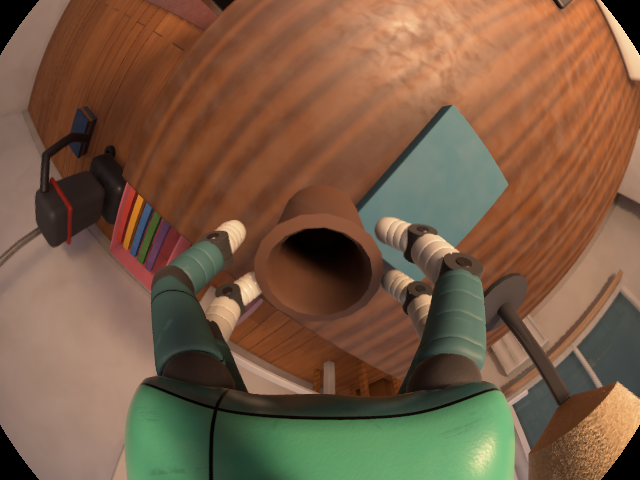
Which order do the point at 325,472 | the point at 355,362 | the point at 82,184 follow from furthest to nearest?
1. the point at 355,362
2. the point at 82,184
3. the point at 325,472

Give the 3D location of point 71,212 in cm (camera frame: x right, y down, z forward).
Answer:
(-119.2, -13.2, 57.6)

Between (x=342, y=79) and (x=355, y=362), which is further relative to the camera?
(x=355, y=362)

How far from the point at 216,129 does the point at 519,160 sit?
501 mm

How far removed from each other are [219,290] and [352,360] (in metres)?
1.851

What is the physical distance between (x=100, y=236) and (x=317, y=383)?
2154mm

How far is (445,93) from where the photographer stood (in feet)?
0.769

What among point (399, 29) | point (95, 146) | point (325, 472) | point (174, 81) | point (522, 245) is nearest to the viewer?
point (325, 472)

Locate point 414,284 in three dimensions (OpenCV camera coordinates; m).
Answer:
(0.056, 0.027, 0.123)

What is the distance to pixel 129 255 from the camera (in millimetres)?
1040

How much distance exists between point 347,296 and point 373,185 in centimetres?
20.1

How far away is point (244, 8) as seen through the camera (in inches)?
7.14

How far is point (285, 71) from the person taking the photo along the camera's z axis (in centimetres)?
23.3

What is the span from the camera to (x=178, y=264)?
7.8 centimetres

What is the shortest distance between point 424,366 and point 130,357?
1.637 m

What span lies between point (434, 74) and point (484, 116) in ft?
0.342

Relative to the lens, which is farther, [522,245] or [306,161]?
[522,245]

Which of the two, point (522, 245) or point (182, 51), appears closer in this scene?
point (522, 245)

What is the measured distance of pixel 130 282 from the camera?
1.221 metres

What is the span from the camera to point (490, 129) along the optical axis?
0.817 feet

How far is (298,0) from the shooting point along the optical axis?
0.588 feet

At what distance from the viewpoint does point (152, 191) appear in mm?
305

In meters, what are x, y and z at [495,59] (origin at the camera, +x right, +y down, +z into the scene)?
(0.284, -0.293, 0.192)
